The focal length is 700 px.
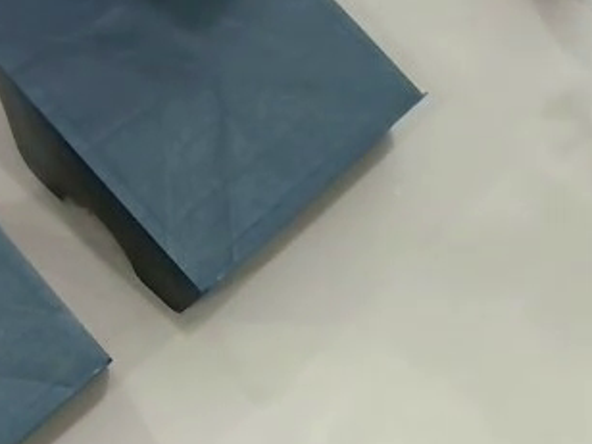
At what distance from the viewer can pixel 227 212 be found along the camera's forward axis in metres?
0.410

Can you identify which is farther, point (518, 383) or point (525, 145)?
point (525, 145)

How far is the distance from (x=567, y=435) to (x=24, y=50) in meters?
0.437

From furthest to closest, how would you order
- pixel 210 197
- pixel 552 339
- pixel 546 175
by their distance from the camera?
pixel 546 175, pixel 552 339, pixel 210 197

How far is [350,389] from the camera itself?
43.7 cm

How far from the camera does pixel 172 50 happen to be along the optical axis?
430mm

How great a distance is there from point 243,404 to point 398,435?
10.2 centimetres

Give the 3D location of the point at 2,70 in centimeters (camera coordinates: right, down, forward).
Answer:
(-17.5, -9.5, 39.1)

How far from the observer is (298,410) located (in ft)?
1.400

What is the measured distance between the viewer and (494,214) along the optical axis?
51.4cm

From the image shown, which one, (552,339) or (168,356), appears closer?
(168,356)

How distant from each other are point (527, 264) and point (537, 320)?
1.72 inches

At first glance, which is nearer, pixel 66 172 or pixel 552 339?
pixel 66 172

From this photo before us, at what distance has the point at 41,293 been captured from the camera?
362 millimetres

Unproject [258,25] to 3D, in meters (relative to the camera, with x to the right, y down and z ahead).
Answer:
(-0.024, -0.132, 0.455)

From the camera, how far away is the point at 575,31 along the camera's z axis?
627 millimetres

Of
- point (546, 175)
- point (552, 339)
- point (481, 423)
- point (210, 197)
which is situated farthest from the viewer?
point (546, 175)

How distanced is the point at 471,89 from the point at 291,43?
186 millimetres

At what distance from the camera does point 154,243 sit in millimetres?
394

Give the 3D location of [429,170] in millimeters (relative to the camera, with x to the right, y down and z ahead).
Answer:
(101, -40, 523)

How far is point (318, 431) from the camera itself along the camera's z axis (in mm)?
422

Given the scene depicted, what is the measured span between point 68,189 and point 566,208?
374 mm

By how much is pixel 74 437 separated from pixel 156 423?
53 millimetres
